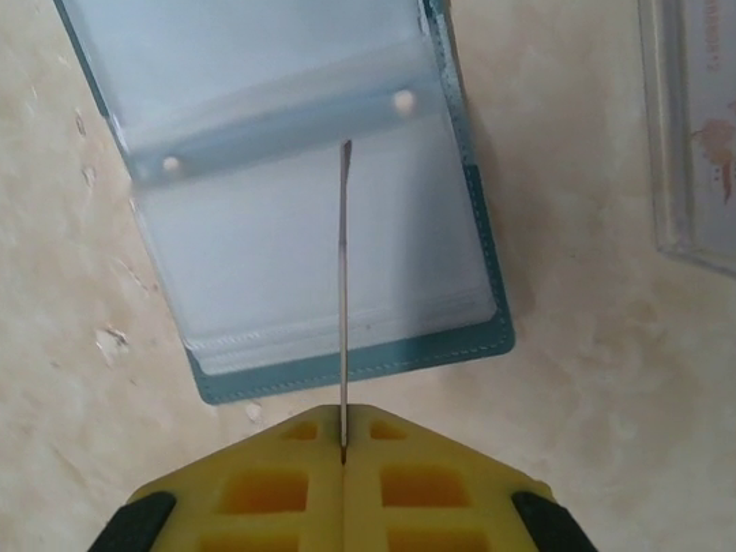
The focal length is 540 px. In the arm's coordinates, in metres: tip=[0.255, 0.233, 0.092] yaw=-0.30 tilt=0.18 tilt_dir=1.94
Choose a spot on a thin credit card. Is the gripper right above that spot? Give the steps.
Thin credit card: pixel (344, 295)
Spot straight below the gripper: (370, 277)
Gap right in the image ≈ -0.008 m
Gap up in the image ≈ -0.006 m
Image right, in the arm's axes = (cos(yaw), sin(yaw)) = (cos(-0.30), sin(-0.30)) = (0.955, -0.296)
Image up, in the arm's axes = (-sin(yaw), cos(yaw)) = (0.296, 0.955)
Move = gap right × image right + gap up × image up = -0.008 × (0.955, -0.296) + (-0.006) × (0.296, 0.955) = (-0.009, -0.003) m
Goal = tip + move = (0.255, 0.233) + (-0.009, -0.003) = (0.246, 0.230) m
Length of the move = √((-0.009)² + (-0.003)²) = 0.009 m
Lined up (within 0.02 m)? 0.009 < 0.02, so yes
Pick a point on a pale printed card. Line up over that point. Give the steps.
Pale printed card: pixel (731, 102)
Spot straight below the gripper: (370, 277)
Gap right in the image ≈ 0.096 m
Gap up in the image ≈ 0.051 m
Image right, in the arm's axes = (cos(yaw), sin(yaw)) = (cos(-0.30), sin(-0.30)) = (0.955, -0.296)
Image up, in the arm's axes = (-sin(yaw), cos(yaw)) = (0.296, 0.955)
Move = gap right × image right + gap up × image up = 0.096 × (0.955, -0.296) + 0.051 × (0.296, 0.955) = (0.107, 0.020) m
Goal = tip + move = (0.255, 0.233) + (0.107, 0.020) = (0.362, 0.253) m
Length of the move = √(0.107² + 0.020²) = 0.109 m
Already lined up (within 0.02 m)? 0.109 ≥ 0.02, so no
